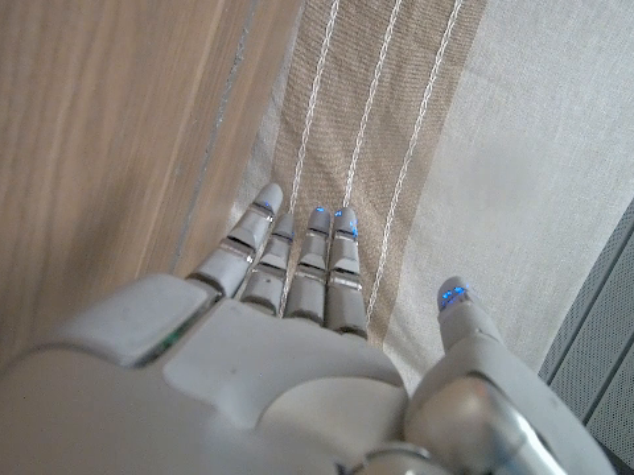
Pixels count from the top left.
1. what is distance between the point at column 600, row 400 and the point at column 254, row 82
Measure in cm. Reply in plain English.
Best guess: 152.0 centimeters.
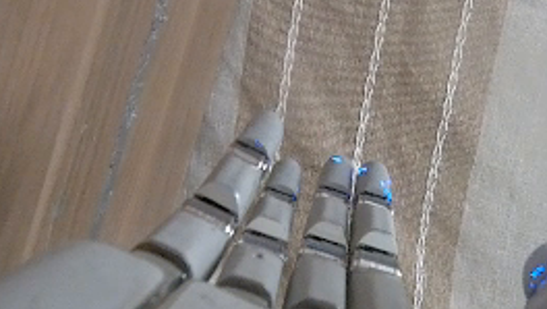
2. what is distance between the point at column 537, row 187 and the point at column 411, row 251
Measure in cm. Reply in plain English.
Best guess: 19.3 centimeters.
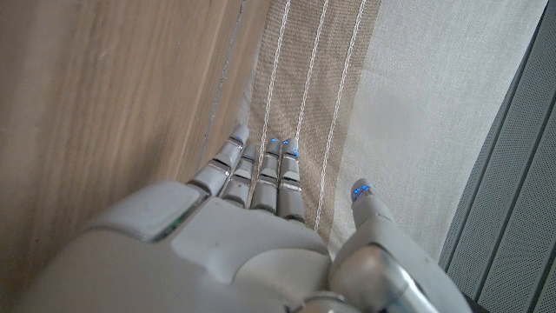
3. what is distance between the point at column 347, row 228 and the point at column 333, row 25
Measure in cm. Reply in plain English.
Best guess: 59.1 centimeters.
